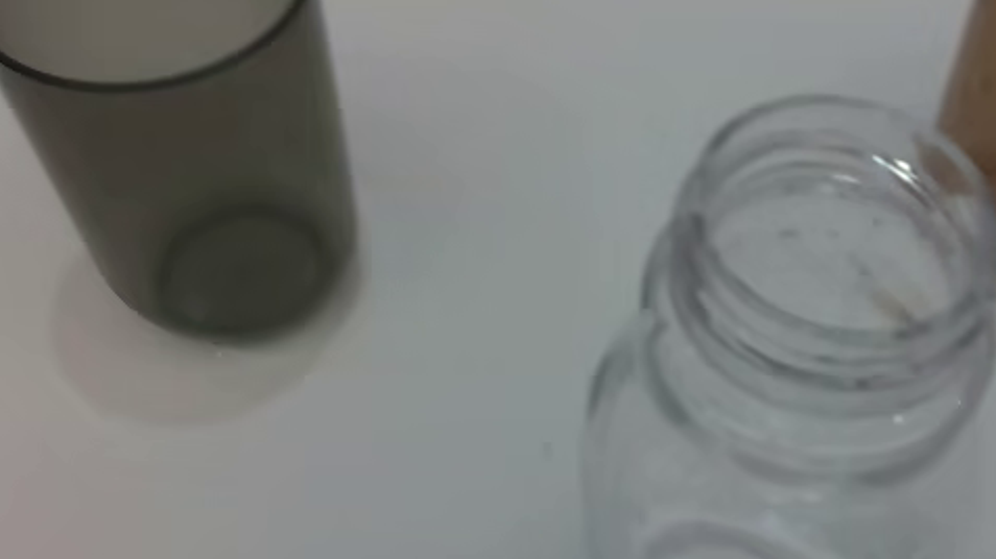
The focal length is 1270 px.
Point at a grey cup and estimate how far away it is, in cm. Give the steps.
Pixel: (172, 92)
Opposite edges: (23, 127), (332, 75)
Size in pixels = sqrt((332 - 23)^2 + (127 - 75)^2) = 313 px
Real size ≈ 6.0 cm
Depth = focal length * real size / size in pixels = 1270 * 6.0 / 313 = 24.3 cm
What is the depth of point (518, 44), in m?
0.373
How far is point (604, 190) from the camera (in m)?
0.343
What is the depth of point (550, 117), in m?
0.357
